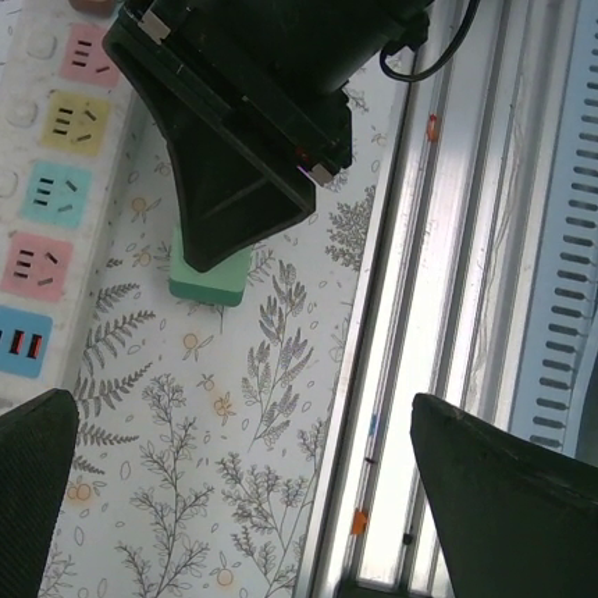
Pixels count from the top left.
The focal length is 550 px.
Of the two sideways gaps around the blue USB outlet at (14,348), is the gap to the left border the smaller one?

yes

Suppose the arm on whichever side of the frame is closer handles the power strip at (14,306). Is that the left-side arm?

yes

